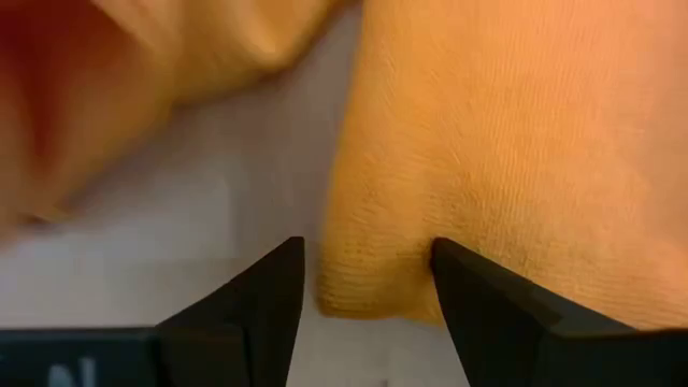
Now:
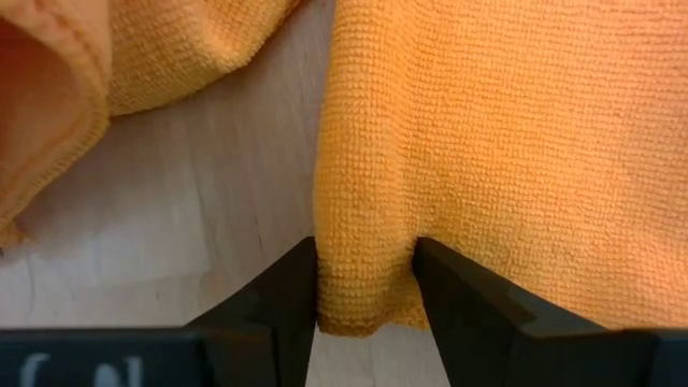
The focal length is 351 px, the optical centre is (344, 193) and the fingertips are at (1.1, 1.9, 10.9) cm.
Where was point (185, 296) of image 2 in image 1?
[208, 279]
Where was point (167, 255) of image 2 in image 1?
[196, 240]
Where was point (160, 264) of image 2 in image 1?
[189, 248]
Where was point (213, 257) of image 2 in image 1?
[239, 245]
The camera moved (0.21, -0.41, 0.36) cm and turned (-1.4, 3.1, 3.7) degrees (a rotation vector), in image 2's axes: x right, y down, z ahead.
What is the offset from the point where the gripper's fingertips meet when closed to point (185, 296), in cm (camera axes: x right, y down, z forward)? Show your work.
Match in image 1: (208, 279)
Lens distortion: small
Without the rotation = (208, 279) rotated by (1.4, -3.1, -3.7) degrees = (192, 281)
Parallax in y = 281 − 296 = -15 px
Pixels from centre = 281 − 193 = 88 px
Depth = (focal length × move down − pixels from centre × move ahead) / parallax = (351 × (-0.41) − 88 × 0.36) / (-15) = (-143.91 − 31.68) / (-15) = -175.59 / (-15) = 11.7 cm
Right of the camera = (x − centre x) × depth / focal length = (185 − 344) × 11.7 / 351 = -5.3 cm
Down from the camera = (y − centre y) × depth / focal length = (296 − 193) × 11.7 / 351 = 3.4 cm
Offset = (right, down, depth) − fingertips = (-5.3, 3.4, 11.7) − (1.1, 1.9, 10.9) = (-6.4, 1.5, 0.8) cm
Would the fingertips close on that exact spot? no
